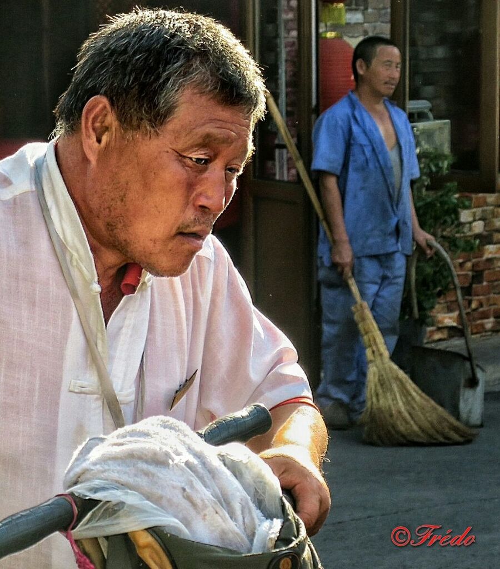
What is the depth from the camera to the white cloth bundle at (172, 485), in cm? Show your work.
Edge pixels: (64, 477), (282, 496)
True size parallel to the image plane ≈ 23.9 cm
Size in pixels = √((282 - 64)² + (496 - 477)²) = 219 px
Focal length ≈ 1190 px
Distance = focal length × true size / size in pixels = 1190 × 23.9 / 219 = 129.9 cm
